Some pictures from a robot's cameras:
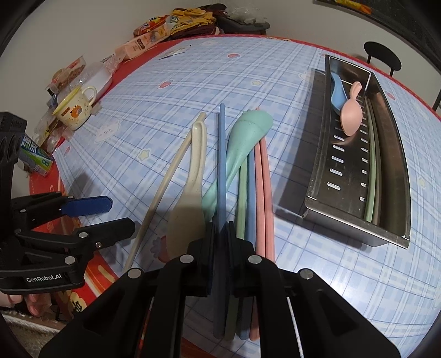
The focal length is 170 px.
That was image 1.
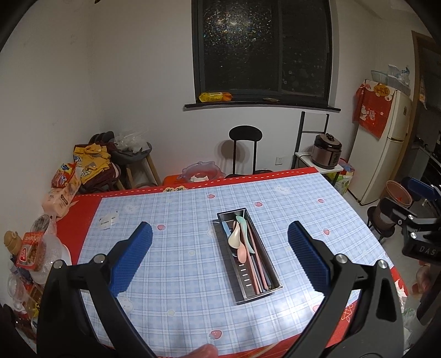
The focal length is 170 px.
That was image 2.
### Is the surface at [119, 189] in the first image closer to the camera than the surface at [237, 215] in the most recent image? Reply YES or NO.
YES

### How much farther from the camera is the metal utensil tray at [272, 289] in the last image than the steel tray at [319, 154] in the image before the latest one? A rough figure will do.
24 cm

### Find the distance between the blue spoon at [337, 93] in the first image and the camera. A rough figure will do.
16 cm

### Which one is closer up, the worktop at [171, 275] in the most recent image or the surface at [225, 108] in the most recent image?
The worktop at [171, 275] in the most recent image

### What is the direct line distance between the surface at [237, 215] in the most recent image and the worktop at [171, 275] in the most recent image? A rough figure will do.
28 cm

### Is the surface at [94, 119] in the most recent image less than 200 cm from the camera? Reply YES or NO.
YES

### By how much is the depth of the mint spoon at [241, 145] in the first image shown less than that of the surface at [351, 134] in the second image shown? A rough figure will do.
146 cm

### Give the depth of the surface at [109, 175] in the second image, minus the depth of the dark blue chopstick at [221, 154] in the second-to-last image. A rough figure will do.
64 cm

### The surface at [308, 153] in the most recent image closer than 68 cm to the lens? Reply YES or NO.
NO

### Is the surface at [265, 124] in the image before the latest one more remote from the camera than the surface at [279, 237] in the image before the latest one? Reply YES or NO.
YES

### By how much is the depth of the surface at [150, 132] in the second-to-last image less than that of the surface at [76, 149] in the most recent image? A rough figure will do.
57 cm

